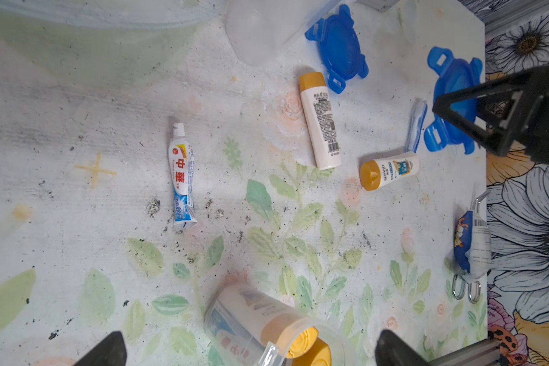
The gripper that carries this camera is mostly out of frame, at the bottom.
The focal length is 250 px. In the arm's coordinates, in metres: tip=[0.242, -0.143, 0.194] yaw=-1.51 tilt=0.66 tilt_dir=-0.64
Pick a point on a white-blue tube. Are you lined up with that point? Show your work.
White-blue tube: pixel (181, 175)
Where the gripper would land if lowered straight down: (171, 259)
Error right in the picture ≈ 0.007 m
Error up in the picture ≈ 0.080 m
Picture right, in the arm's axes = (cos(yaw), sin(yaw)) = (cos(-1.51), sin(-1.51)) = (0.061, -0.998)
Picture up, in the arm's axes = (-sin(yaw), cos(yaw)) = (0.998, 0.061)
Move = error right × picture right + error up × picture up = 0.007 × (0.061, -0.998) + 0.080 × (0.998, 0.061) = (0.080, -0.002) m
Goal = tip + move = (0.242, -0.143) + (0.080, -0.002) = (0.322, -0.145) m
Distance to move = √(0.080² + (-0.002)²) = 0.080 m
Lined up (within 0.02 m)? 0.080 ≥ 0.02, so no
